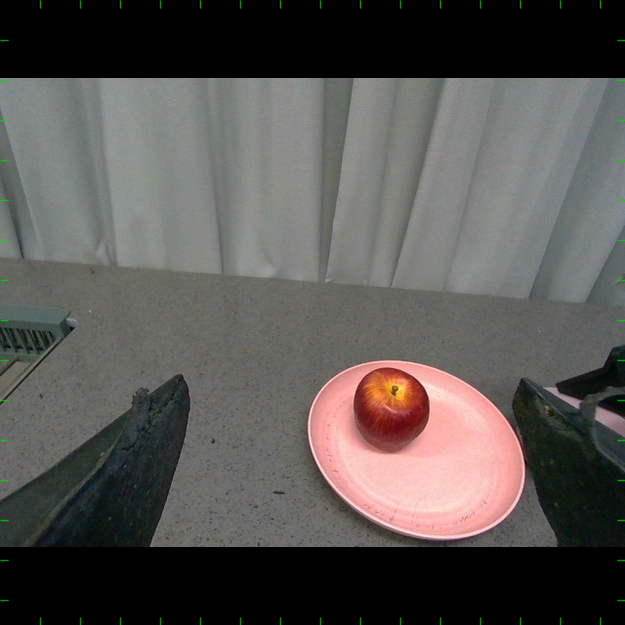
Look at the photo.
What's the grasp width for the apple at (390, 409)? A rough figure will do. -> 8 centimeters.
